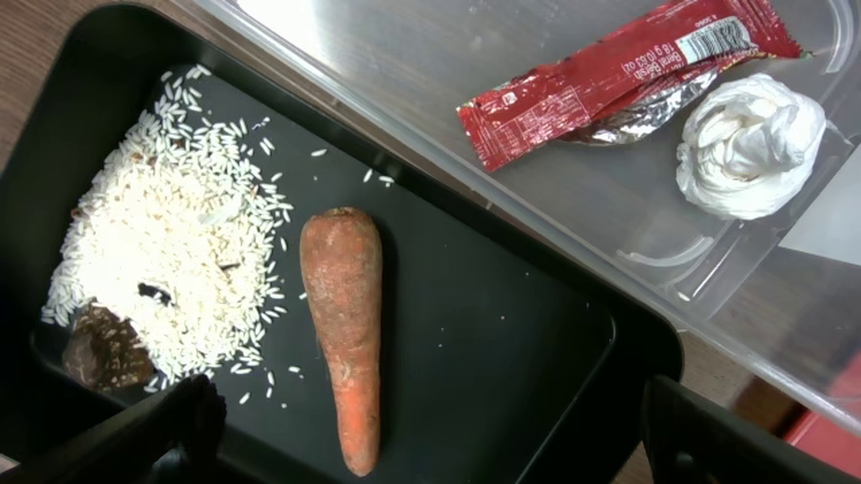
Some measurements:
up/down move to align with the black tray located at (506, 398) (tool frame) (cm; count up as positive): -9.4
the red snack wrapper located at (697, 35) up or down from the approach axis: up
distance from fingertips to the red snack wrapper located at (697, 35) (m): 0.175
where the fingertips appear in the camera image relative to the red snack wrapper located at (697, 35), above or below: below
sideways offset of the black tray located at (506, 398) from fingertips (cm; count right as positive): +3.8
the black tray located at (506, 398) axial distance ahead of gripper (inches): 3.6
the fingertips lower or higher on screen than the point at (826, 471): higher
